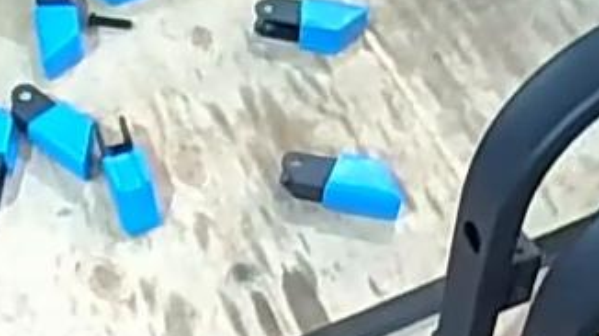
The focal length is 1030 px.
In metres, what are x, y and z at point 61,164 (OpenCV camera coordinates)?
(-0.176, -0.003, 0.752)

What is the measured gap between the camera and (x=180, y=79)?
819 mm

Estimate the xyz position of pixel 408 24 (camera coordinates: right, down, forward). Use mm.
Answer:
(88, -117, 871)

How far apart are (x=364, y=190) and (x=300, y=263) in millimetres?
70

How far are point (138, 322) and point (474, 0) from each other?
0.409m

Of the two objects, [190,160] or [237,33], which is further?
[237,33]

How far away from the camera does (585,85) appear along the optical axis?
0.440 metres

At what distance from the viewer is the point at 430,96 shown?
82.7 cm

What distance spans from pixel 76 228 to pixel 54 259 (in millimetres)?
29

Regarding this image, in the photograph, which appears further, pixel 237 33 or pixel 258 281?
pixel 237 33

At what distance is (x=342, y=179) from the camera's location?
2.439 ft

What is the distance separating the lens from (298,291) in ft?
2.346

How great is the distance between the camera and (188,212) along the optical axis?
747 millimetres

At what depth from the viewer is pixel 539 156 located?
1.465 ft

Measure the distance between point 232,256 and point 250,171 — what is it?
77 millimetres

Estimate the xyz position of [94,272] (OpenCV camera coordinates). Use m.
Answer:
(-0.144, 0.073, 0.712)

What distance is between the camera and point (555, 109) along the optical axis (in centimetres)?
44.4

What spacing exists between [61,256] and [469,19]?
0.395 metres

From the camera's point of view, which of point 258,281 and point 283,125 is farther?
point 283,125

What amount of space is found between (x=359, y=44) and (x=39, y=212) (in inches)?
11.68

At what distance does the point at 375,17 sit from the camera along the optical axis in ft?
2.868
